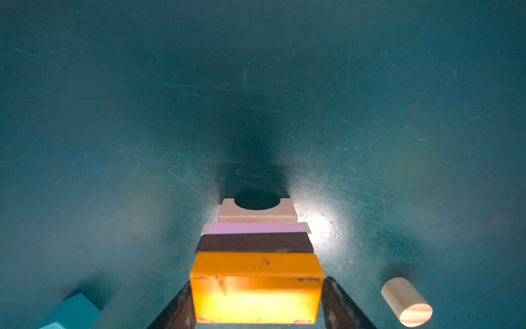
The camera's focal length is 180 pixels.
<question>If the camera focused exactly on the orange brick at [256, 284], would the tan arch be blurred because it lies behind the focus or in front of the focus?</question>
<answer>behind the focus</answer>
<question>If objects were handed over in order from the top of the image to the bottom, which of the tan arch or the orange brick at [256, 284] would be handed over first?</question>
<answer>the tan arch</answer>
